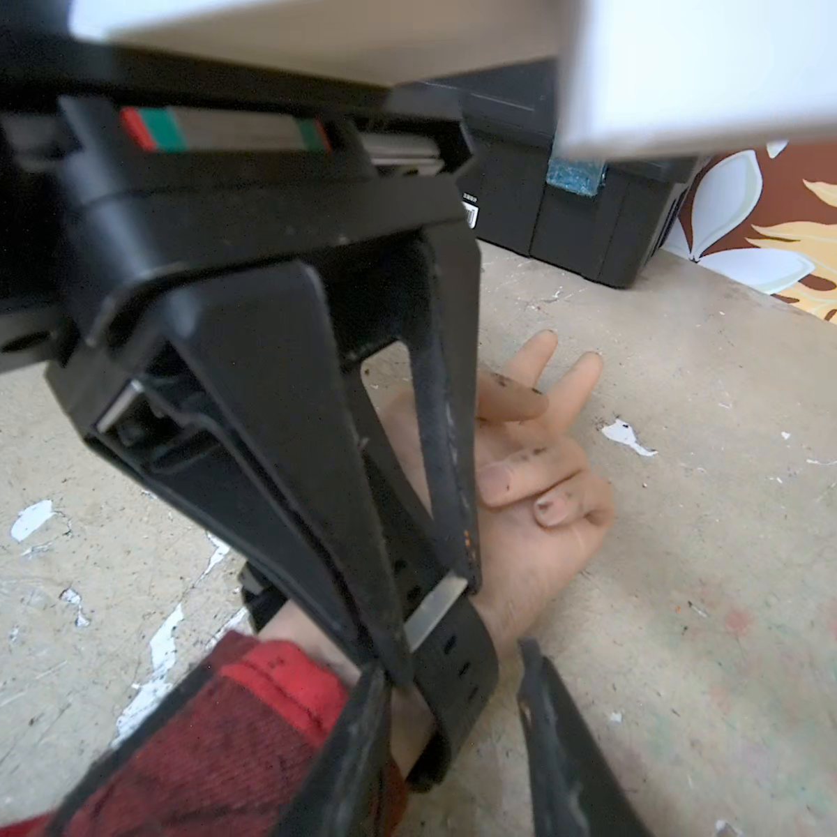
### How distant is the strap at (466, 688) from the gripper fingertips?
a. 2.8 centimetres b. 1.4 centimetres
b

